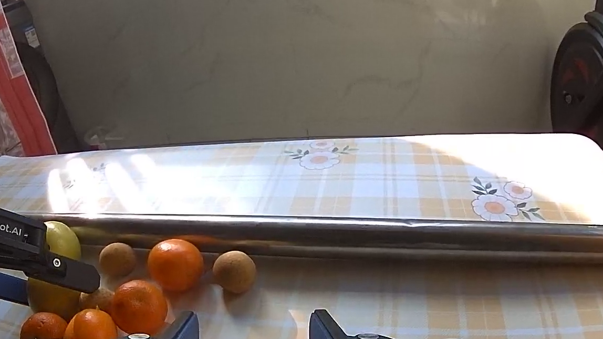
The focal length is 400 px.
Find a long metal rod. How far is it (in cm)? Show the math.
Location: (267, 235)
Opposite edges: (361, 257), (362, 218)
Span in pixels = √((362 - 361)² + (257 - 218)²) = 39 px
Real span ≈ 2.7 cm
Depth = focal length × real span / span in pixels = 400 × 2.7 / 39 = 27.7 cm
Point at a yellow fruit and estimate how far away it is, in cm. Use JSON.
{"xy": [60, 237], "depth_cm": 30.7}
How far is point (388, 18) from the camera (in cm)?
117.5
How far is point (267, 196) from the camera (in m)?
0.367
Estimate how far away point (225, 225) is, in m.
0.294
